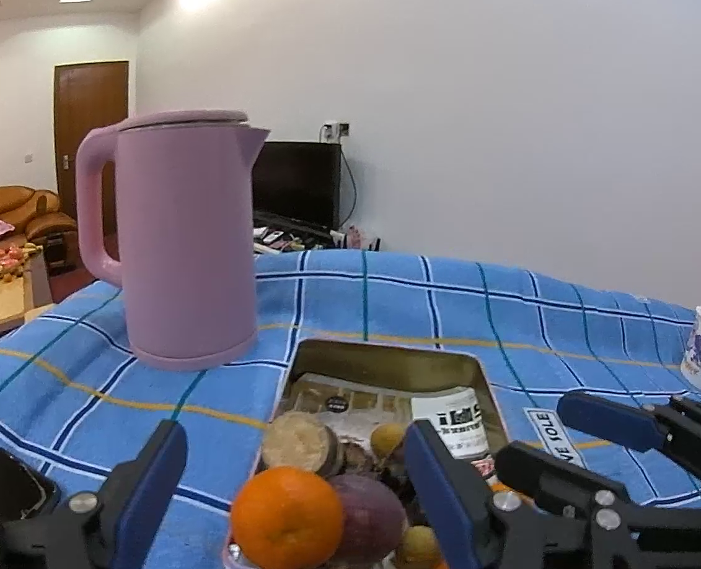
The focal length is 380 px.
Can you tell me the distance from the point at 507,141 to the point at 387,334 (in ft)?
4.290

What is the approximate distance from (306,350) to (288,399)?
4.3cm

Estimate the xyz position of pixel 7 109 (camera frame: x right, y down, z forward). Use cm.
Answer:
(-331.8, -197.9, 234.3)

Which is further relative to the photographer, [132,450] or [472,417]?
[472,417]

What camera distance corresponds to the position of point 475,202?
1532 mm

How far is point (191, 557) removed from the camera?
149 mm

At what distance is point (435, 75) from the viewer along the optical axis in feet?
4.871

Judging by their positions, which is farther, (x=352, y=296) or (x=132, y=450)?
(x=352, y=296)

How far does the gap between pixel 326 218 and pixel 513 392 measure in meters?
1.654

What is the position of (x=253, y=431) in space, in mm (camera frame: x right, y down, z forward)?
(-69, 106, 251)

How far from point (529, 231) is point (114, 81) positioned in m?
4.320

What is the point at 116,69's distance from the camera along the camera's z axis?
318.9 cm

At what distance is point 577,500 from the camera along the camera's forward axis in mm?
91

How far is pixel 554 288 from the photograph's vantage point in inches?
18.80

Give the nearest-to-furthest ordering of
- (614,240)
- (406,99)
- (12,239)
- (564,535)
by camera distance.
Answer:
1. (564,535)
2. (614,240)
3. (406,99)
4. (12,239)

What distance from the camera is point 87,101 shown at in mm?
3060

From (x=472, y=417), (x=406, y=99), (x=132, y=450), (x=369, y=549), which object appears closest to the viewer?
(x=369, y=549)

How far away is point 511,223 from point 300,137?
1267 mm

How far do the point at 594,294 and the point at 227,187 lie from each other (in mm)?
504

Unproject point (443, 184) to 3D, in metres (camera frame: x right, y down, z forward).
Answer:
(0.417, -0.446, 1.605)

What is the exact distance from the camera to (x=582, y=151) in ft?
3.886

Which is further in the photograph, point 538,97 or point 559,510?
point 538,97

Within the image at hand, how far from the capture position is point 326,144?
1.781m
